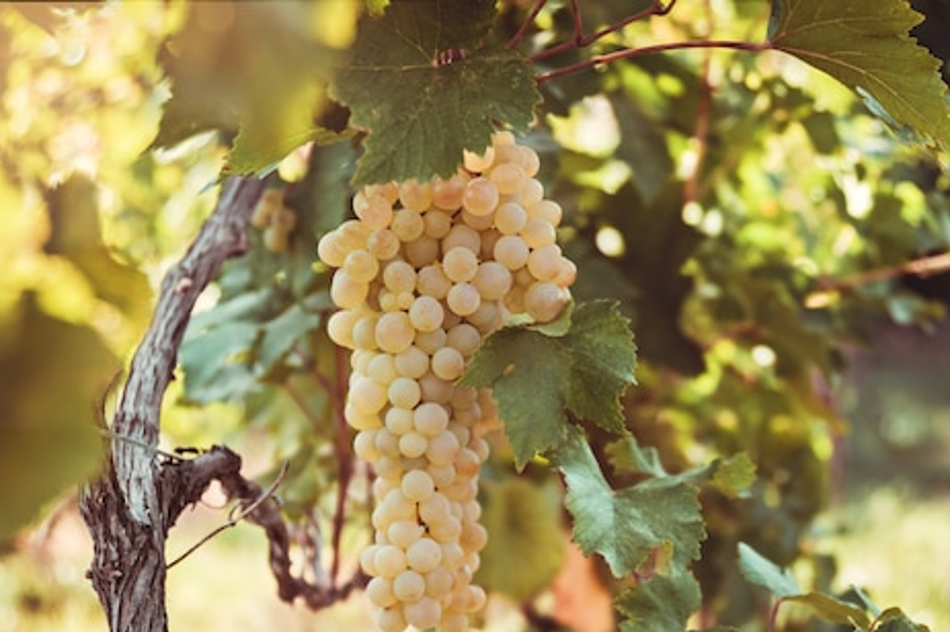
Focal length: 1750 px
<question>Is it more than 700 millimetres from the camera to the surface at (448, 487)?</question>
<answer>Yes</answer>
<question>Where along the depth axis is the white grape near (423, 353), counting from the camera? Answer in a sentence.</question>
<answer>The camera is separated from the white grape near (423, 353) by 865 millimetres.</answer>
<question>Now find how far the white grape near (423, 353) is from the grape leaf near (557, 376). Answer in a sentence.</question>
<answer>In the real scene, the grape leaf near (557, 376) and the white grape near (423, 353) are separated by 80 millimetres, point to point.</answer>
